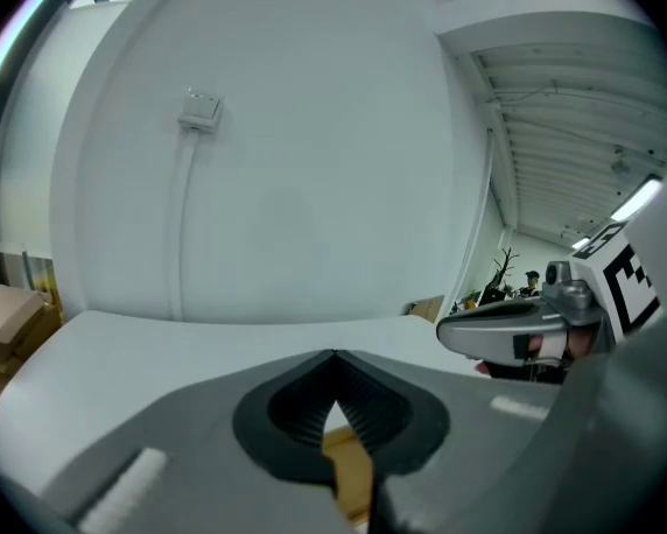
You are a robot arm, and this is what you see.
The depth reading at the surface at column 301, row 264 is 52.1 centimetres.
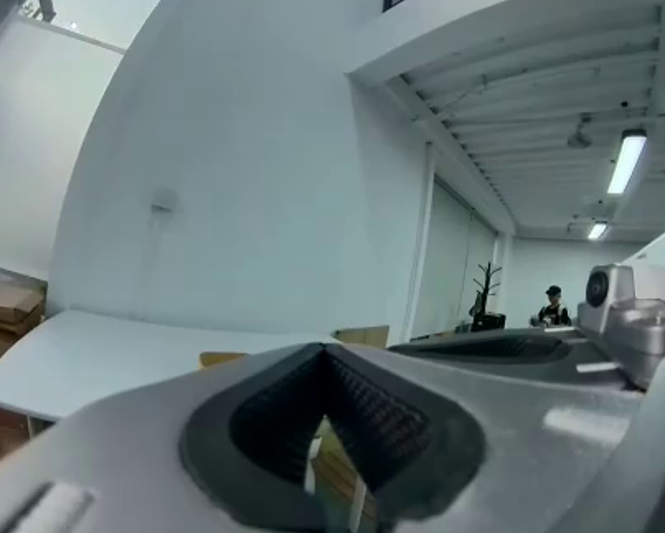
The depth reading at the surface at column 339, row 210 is 144.3 centimetres.
